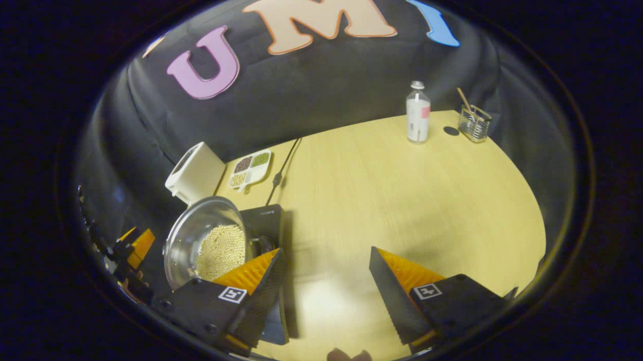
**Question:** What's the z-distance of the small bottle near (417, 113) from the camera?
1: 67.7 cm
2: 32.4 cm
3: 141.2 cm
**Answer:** 2: 32.4 cm

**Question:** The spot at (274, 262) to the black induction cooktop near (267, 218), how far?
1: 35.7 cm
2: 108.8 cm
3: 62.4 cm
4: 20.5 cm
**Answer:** 4: 20.5 cm

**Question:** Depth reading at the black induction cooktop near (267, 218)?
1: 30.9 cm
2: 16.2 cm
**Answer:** 1: 30.9 cm

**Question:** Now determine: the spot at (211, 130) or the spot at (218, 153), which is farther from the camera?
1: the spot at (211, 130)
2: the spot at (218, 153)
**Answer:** 2: the spot at (218, 153)

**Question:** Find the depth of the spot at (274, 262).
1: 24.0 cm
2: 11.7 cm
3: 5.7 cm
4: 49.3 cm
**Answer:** 2: 11.7 cm

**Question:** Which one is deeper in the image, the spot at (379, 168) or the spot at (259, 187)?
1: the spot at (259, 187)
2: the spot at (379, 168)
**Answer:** 1: the spot at (259, 187)

